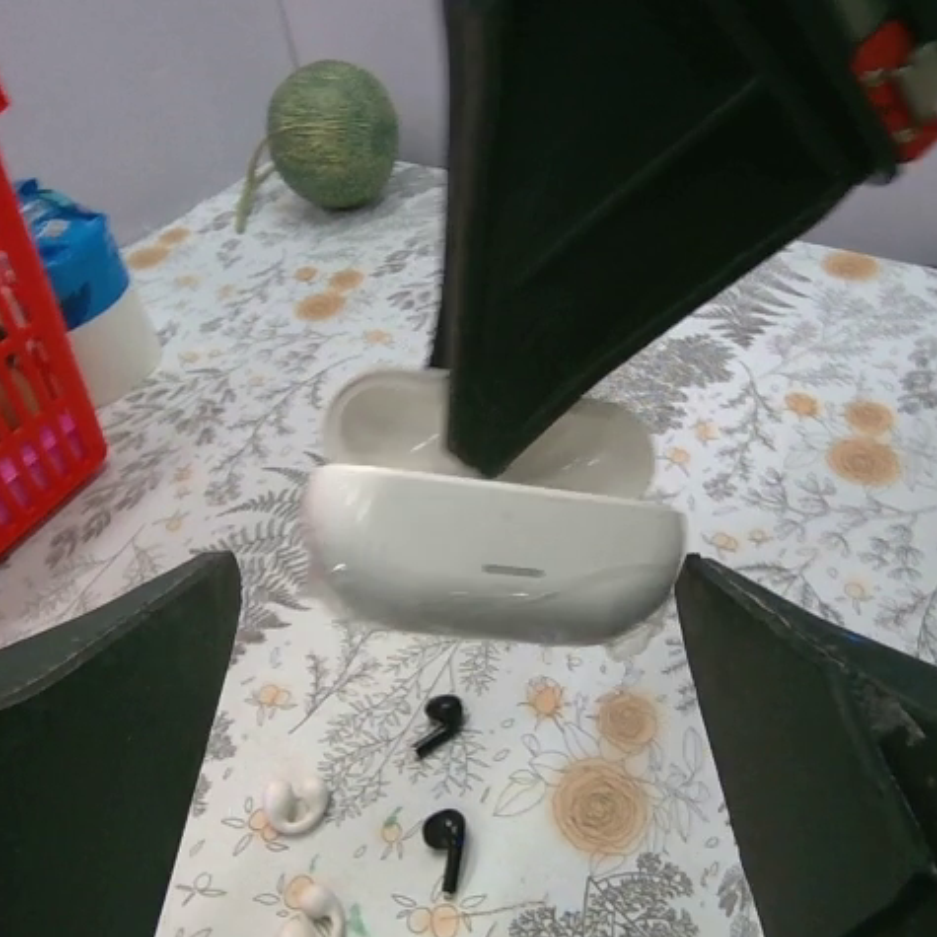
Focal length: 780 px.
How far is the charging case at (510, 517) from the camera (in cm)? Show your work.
Physical size ≈ 6.4 cm
Edges: (310, 479), (684, 550)
Size in the image = sqrt((684 - 310)^2 + (550 - 479)^2) = 381 px
Depth = focal length * physical size / size in the image = 780 * 6.4 / 381 = 13.1 cm
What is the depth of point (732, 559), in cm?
40.7
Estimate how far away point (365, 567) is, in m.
0.124
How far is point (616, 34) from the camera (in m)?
0.113
